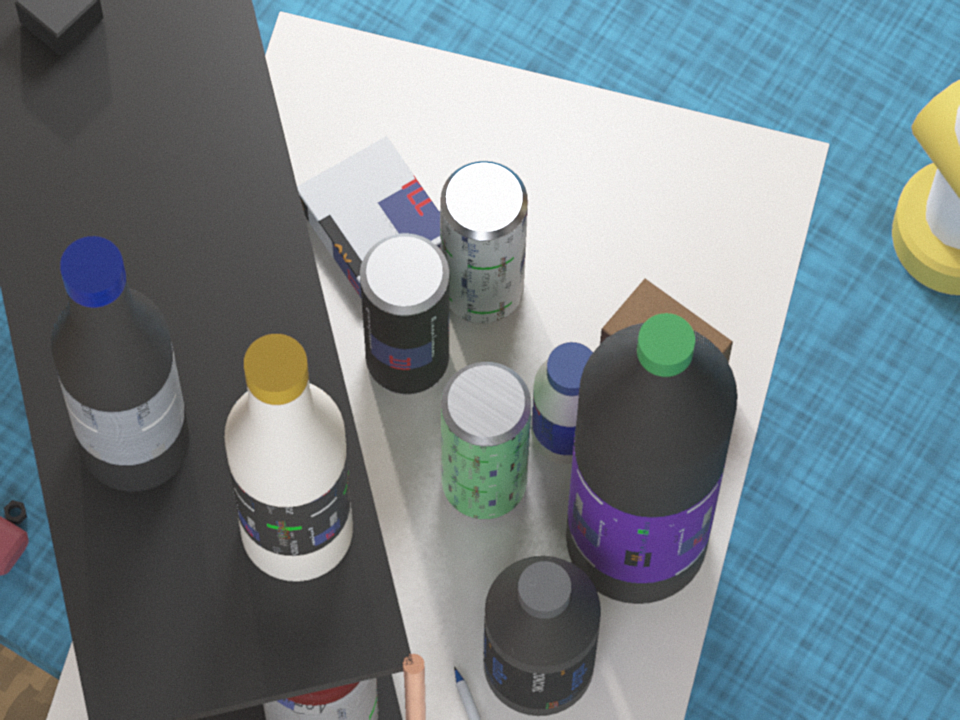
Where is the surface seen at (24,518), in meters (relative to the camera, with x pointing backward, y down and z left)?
(-2.041, 0.098, 0.281)

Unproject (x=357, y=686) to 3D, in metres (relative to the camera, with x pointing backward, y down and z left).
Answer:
(-1.874, 0.185, 0.069)

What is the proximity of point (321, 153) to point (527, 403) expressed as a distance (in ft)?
0.962

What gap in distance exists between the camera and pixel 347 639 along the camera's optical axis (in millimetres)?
1756

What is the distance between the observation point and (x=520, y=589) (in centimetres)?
187.6

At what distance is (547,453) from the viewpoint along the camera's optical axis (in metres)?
2.053

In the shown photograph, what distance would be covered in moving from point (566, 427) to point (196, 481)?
29.7 centimetres

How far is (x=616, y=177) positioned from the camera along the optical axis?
2.136m

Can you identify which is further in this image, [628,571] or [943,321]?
[943,321]

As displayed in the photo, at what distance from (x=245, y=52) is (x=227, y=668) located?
1.205 ft

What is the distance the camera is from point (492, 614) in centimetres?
191.0

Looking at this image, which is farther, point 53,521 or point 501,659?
point 501,659

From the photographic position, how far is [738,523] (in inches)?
80.52

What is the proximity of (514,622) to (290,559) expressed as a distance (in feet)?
0.671

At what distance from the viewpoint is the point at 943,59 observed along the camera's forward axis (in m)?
2.171

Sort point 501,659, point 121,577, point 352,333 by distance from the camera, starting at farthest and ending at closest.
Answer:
point 352,333 → point 501,659 → point 121,577

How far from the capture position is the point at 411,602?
2024mm
